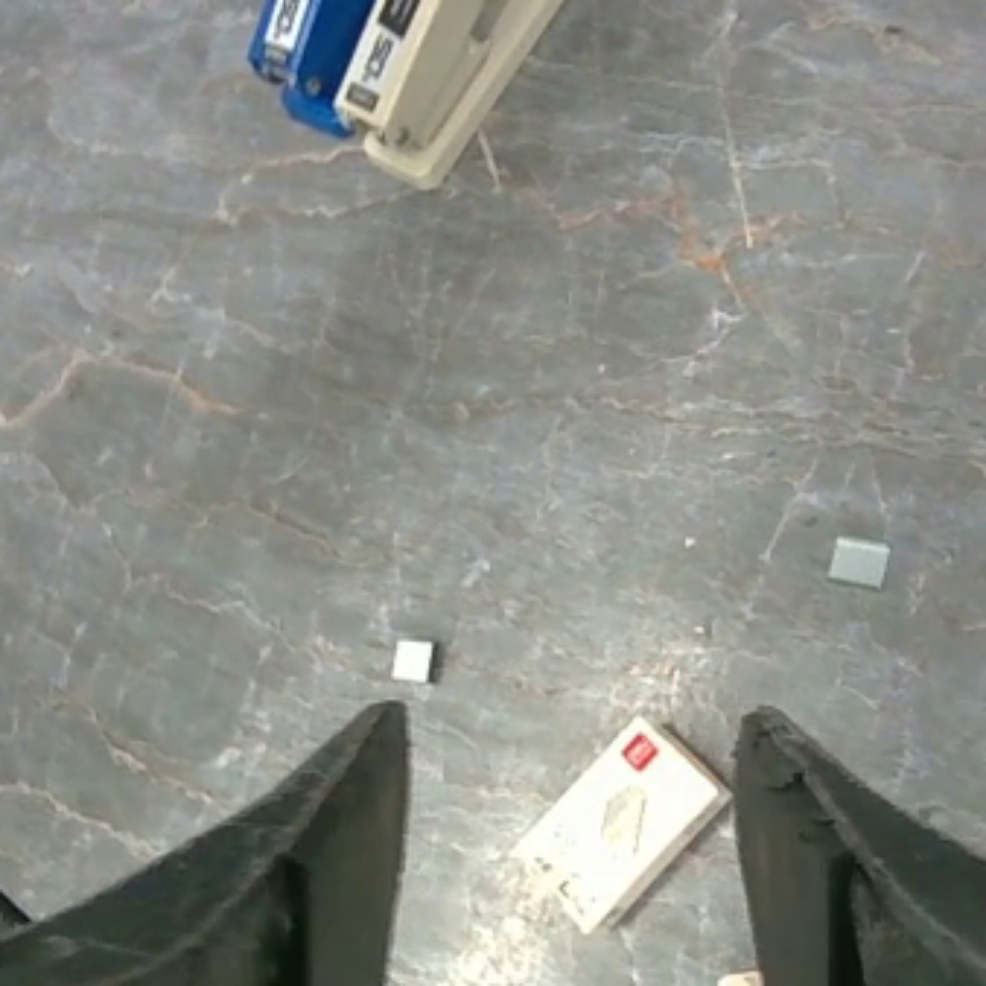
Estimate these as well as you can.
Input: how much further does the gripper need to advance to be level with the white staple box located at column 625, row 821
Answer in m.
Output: 0.067 m
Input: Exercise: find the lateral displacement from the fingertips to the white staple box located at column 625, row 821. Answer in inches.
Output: 0.6 in to the right
